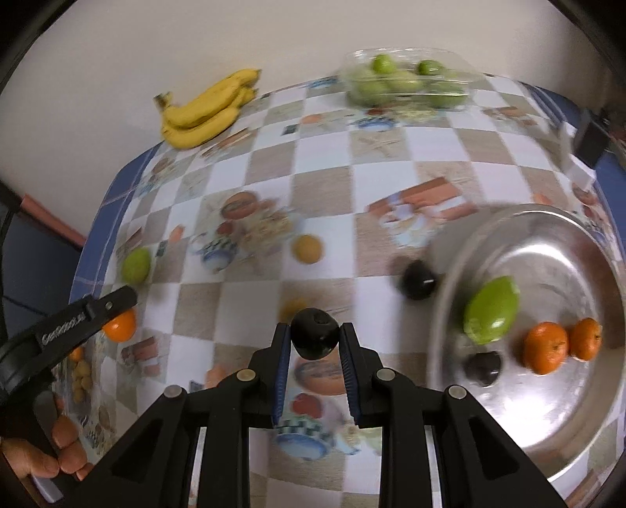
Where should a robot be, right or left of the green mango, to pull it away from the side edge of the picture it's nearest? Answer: left
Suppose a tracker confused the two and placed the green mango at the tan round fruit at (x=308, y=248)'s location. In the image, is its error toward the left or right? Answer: left
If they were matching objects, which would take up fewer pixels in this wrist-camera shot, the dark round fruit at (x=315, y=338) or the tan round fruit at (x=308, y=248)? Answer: the tan round fruit
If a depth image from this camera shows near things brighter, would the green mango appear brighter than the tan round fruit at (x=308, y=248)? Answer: yes
